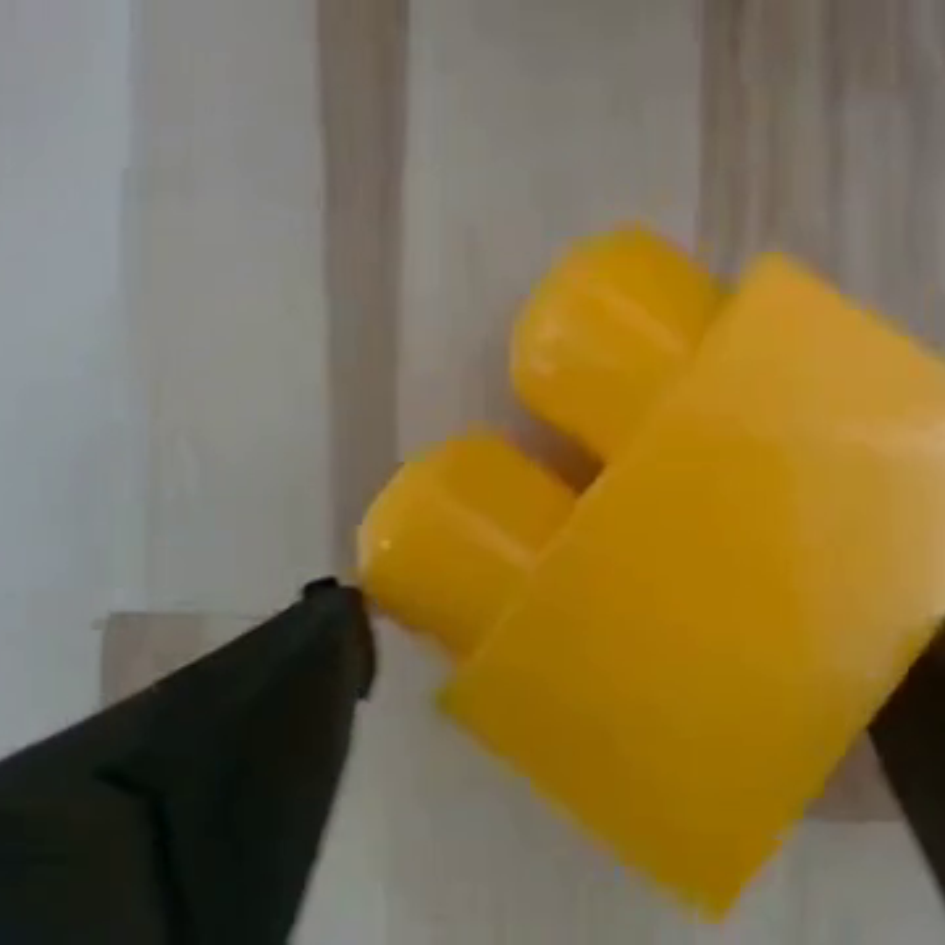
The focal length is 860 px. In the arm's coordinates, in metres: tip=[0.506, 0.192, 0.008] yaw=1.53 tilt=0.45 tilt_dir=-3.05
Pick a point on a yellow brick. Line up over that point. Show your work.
Yellow brick: pixel (715, 631)
Spot straight below the gripper: (615, 621)
Offset right in the image ≈ 0.009 m
Offset up in the image ≈ 0.001 m
Image right, in the arm's axes = (cos(yaw), sin(yaw)) = (cos(1.53), sin(1.53)) = (0.041, 0.999)
Image up, in the arm's axes = (-sin(yaw), cos(yaw)) = (-0.999, 0.041)
Move = offset right · image right + offset up · image up = 0.009 · (0.041, 0.999) + 0.001 · (-0.999, 0.041) = (-0.001, 0.009) m
Target = tip + move = (0.506, 0.192) + (-0.001, 0.009) = (0.505, 0.201) m
Distance to move = √((-0.001)² + 0.009²) = 0.009 m
Lined up before the move (within 0.02 m)? 0.009 < 0.02, so yes
